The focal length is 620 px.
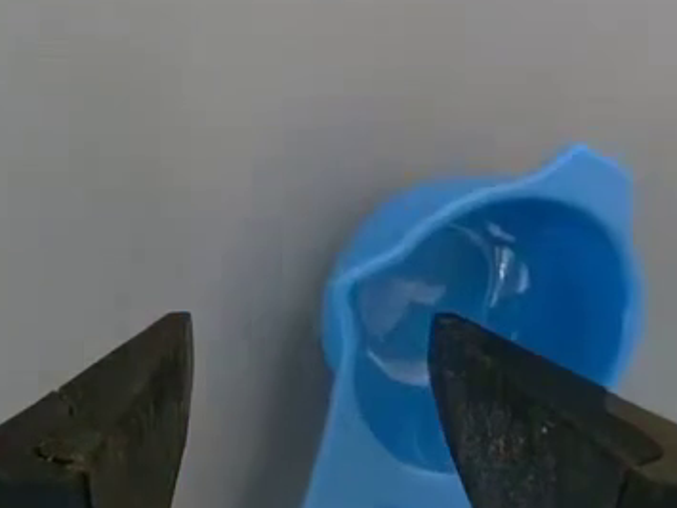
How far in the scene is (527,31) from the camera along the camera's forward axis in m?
0.14

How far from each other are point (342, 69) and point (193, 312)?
60 mm

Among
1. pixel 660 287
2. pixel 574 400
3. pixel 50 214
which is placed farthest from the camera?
pixel 660 287

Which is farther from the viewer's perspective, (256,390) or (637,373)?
(637,373)

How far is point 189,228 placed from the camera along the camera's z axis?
0.12 m

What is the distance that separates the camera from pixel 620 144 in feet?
0.55

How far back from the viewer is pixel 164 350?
0.280ft

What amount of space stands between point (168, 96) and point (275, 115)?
2.2 cm

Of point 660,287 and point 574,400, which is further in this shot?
point 660,287

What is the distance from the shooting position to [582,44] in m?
0.15

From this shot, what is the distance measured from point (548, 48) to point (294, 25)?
2.47 inches

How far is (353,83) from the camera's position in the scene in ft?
0.43

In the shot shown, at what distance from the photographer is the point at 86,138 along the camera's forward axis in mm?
111

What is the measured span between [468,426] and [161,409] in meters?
0.04

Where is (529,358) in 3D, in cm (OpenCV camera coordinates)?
(2.6, 1.4, 8.9)

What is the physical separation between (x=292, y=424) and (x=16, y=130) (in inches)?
3.57

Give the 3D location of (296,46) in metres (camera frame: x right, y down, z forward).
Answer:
(-0.009, -0.042, 0.123)

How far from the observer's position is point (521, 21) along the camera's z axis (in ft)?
0.47

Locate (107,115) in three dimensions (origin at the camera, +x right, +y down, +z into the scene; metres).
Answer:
(-0.044, -0.026, 0.112)

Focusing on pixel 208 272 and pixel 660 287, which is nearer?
pixel 208 272

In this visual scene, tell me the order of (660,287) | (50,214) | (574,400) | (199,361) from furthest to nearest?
(660,287) → (199,361) → (50,214) → (574,400)

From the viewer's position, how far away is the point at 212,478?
0.14 metres

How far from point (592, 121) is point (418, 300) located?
0.205 ft
